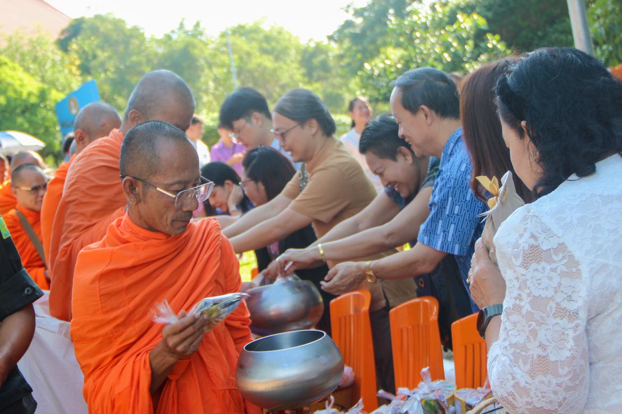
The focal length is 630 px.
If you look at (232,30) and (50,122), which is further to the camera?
(232,30)

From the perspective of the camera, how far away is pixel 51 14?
1989 inches

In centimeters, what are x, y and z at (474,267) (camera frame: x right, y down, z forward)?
(49, 18, 188)

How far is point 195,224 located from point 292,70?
157 ft

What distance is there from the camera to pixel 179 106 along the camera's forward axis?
3.64 meters

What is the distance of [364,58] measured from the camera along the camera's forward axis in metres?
30.1

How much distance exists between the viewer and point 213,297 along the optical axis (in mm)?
2166

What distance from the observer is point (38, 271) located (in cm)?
505

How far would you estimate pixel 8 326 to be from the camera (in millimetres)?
2275

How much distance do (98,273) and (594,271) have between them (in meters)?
1.71

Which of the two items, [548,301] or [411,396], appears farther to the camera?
[411,396]

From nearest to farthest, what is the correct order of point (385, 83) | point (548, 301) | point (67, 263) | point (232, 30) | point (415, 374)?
point (548, 301)
point (415, 374)
point (67, 263)
point (385, 83)
point (232, 30)

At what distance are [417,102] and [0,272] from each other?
199 centimetres

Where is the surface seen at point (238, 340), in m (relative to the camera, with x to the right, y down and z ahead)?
(-0.31, 0.57, 2.69)

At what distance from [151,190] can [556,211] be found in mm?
1518

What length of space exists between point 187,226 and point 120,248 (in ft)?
0.91

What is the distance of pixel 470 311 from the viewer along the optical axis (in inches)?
120

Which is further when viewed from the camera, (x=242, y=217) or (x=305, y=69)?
(x=305, y=69)

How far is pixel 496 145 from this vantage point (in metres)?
2.37

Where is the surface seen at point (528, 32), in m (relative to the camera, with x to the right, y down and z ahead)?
(5.01, -4.03, 14.48)

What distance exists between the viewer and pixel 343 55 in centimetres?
3600

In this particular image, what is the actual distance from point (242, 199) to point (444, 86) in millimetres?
2613

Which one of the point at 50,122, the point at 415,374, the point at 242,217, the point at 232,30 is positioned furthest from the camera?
the point at 232,30
